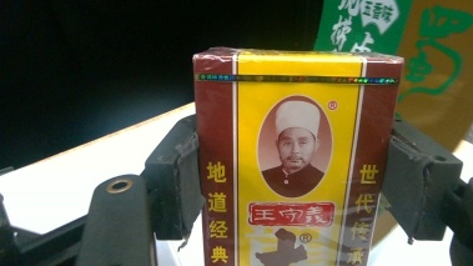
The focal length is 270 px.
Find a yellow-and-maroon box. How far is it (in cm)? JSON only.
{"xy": [296, 108], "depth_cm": 7.9}
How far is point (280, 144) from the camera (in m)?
0.082
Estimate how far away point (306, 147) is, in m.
0.082
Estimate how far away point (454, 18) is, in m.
0.126
